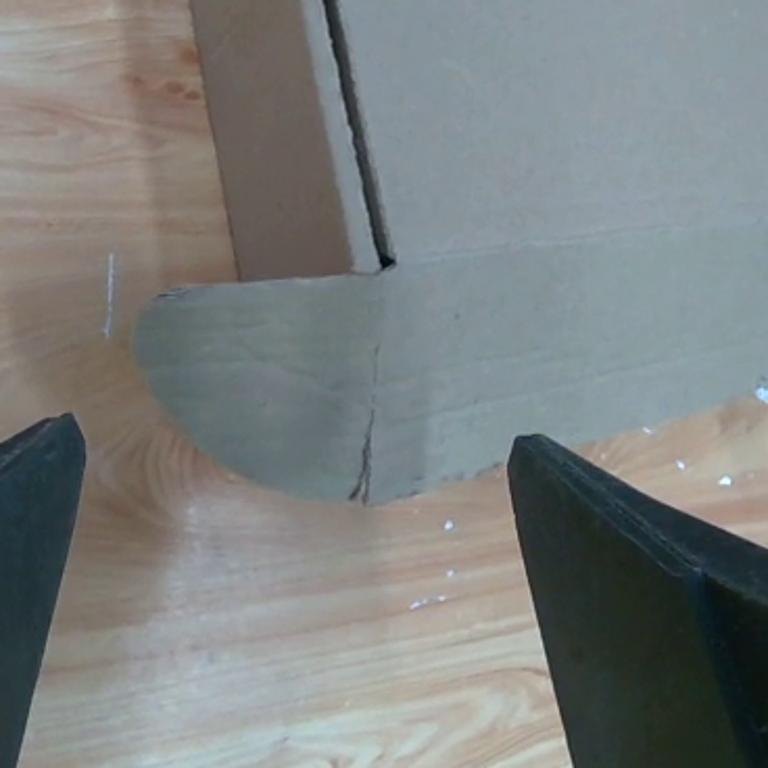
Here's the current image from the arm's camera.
Operator: Is the gripper pointing at the formed cardboard box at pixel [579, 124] tightly enough, meaning within 0.04 m?
A. No
B. Yes
Robot: A
